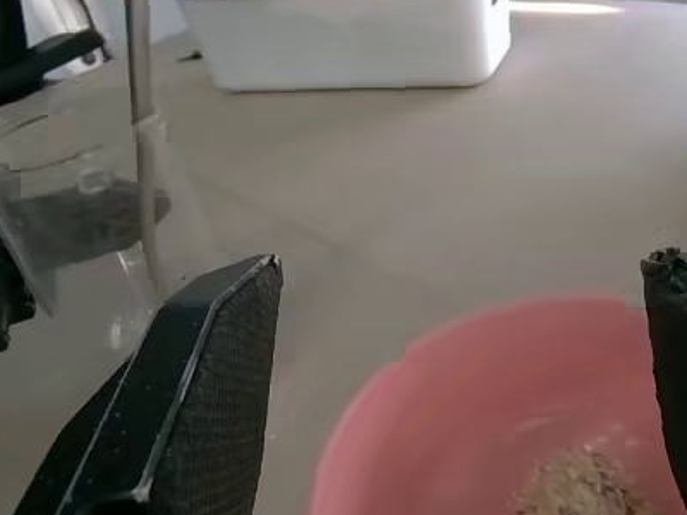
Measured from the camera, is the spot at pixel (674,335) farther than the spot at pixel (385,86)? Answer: Nope.
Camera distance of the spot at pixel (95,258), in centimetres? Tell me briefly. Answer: 27.3 cm.
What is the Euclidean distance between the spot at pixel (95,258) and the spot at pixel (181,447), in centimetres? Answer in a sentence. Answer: I get 22.6 cm.
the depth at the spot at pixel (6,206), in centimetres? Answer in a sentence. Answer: I'd say 24.7 cm.
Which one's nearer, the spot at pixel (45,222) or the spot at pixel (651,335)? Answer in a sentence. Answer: Pretty sure it's the spot at pixel (651,335).
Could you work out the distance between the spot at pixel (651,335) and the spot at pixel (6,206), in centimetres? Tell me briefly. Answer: Best guess: 22.4 cm.
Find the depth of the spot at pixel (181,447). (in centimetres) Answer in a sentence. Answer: It's 6.2 cm away.
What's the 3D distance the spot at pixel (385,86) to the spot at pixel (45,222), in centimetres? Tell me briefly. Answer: Roughly 32.4 cm.
